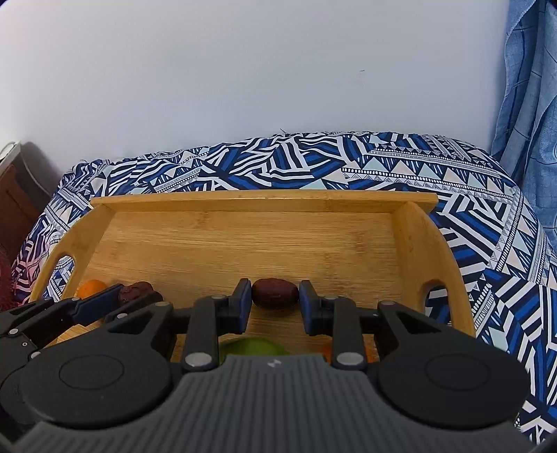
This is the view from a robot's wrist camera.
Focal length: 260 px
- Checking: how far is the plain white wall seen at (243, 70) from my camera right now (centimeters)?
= 30.8
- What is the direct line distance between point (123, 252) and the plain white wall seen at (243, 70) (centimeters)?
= 27.1
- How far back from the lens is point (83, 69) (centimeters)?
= 27.9
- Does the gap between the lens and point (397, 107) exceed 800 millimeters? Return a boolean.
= false
